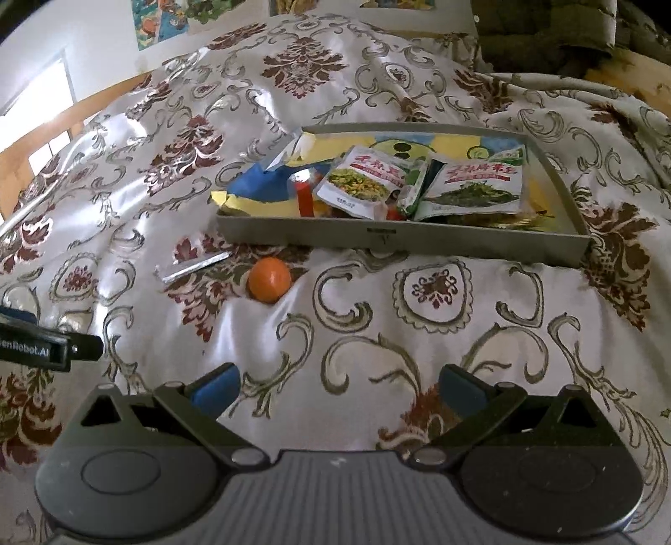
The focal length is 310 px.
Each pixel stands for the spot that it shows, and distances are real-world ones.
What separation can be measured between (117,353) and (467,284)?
29.1cm

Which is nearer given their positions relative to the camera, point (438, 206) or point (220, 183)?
point (438, 206)

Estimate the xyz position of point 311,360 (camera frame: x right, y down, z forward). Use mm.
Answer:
(-19, 46, 203)

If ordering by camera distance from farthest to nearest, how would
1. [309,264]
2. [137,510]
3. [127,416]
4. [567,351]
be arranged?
1. [309,264]
2. [567,351]
3. [127,416]
4. [137,510]

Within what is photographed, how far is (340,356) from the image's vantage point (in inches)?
8.01

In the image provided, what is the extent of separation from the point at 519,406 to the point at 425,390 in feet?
0.361

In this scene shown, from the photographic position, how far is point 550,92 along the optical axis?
36.8 centimetres

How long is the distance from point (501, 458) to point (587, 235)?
0.242 m

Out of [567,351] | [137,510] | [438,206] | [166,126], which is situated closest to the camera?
[137,510]

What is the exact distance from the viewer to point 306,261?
281 millimetres

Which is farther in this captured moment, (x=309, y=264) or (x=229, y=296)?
(x=309, y=264)

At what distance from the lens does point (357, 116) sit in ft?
1.483

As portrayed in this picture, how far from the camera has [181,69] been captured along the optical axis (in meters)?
0.555

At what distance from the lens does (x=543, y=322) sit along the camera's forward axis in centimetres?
19.6

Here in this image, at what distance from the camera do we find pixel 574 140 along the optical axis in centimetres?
30.4

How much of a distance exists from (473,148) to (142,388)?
1.563 feet

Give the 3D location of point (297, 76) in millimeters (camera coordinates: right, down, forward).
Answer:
(-79, -403, 478)

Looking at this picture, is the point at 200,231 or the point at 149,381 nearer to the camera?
the point at 149,381

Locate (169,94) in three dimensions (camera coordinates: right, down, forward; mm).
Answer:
(-371, -428, 501)

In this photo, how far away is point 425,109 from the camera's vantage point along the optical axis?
436mm

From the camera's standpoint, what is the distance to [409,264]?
0.821 ft

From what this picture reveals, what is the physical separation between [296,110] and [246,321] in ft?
1.361

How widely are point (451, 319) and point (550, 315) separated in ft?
0.274
